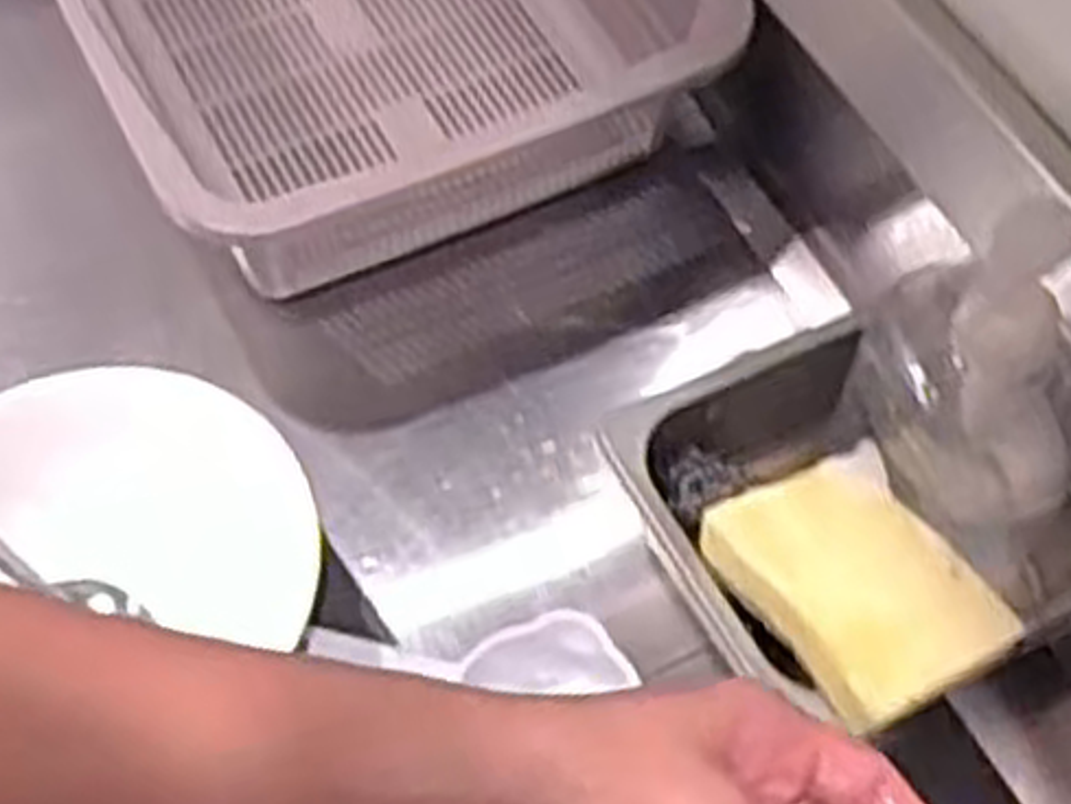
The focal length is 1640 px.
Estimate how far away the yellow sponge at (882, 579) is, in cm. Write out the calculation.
Edge pixels: (752, 488), (940, 698)
True size ≈ 10.3 cm
Size in pixels = √((940 − 752)² + (698 − 488)²) = 282 px
Depth = focal length × true size ÷ size in pixels = 1640 × 10.3 ÷ 282 = 59.9 cm
